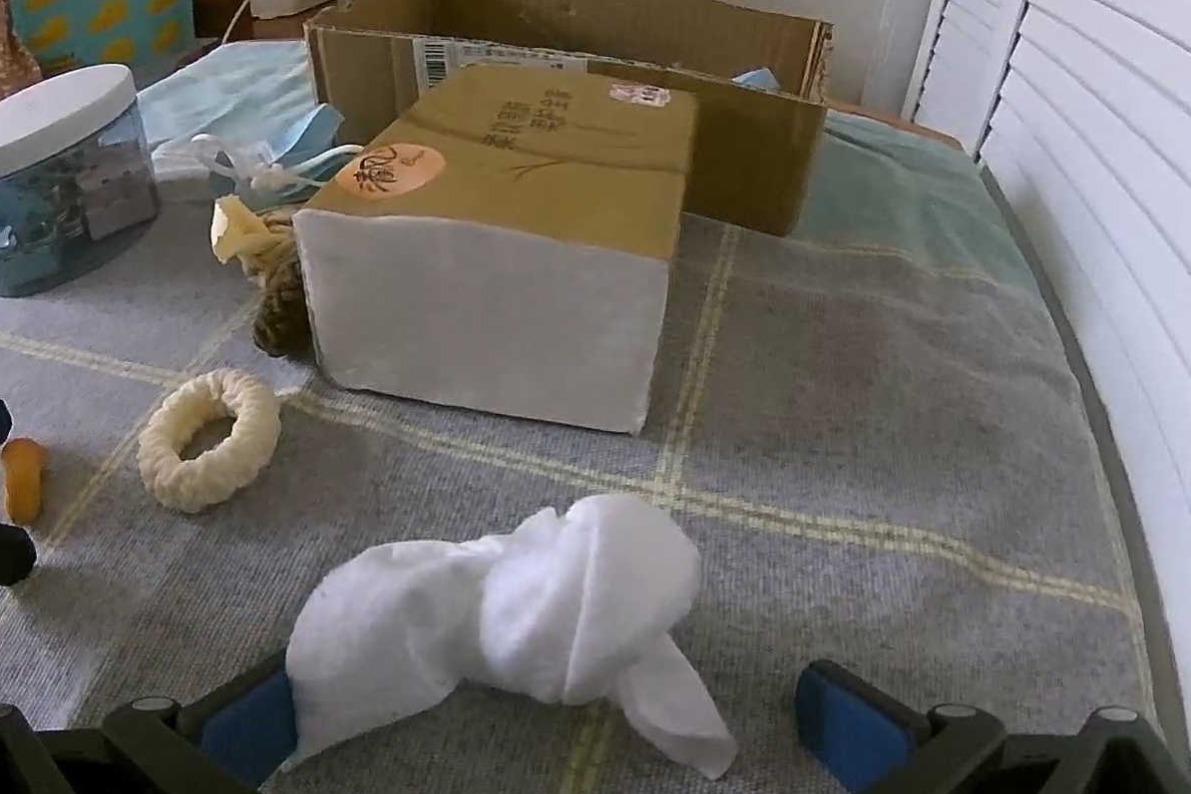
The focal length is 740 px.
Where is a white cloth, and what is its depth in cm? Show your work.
Position in the image: (560, 610)
Edge pixels: (296, 622), (669, 636)
Apparent span = √((669 − 296)² + (636 − 622)²) = 373 px
Actual span ≈ 6.4 cm
Distance = focal length × actual span ÷ apparent span = 740 × 6.4 ÷ 373 = 12.7 cm
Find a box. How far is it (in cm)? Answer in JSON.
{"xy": [487, 259], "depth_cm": 17.1}
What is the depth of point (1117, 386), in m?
0.24
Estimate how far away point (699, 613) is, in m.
0.17
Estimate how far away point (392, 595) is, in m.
0.12
